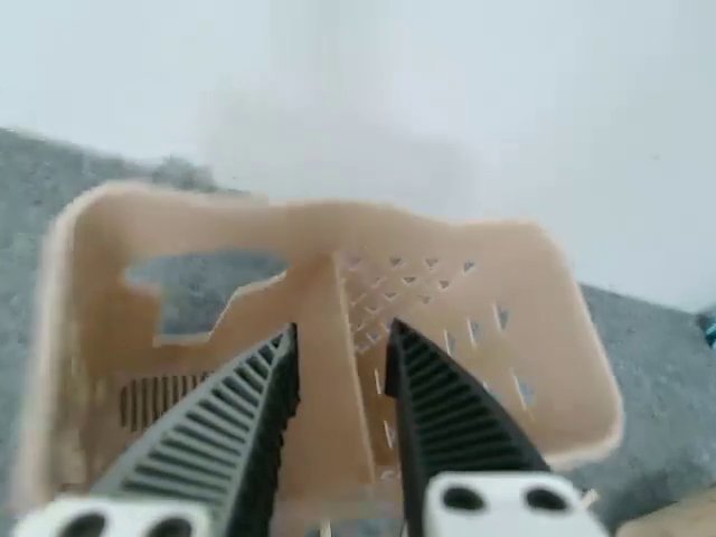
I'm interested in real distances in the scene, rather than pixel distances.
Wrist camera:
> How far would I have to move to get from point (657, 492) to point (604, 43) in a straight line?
about 269 mm
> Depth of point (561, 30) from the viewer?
about 260 mm
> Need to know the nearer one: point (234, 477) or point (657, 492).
point (234, 477)
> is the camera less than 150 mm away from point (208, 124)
no
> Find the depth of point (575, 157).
about 333 mm
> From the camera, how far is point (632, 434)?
about 326 mm
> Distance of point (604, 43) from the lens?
about 266 mm
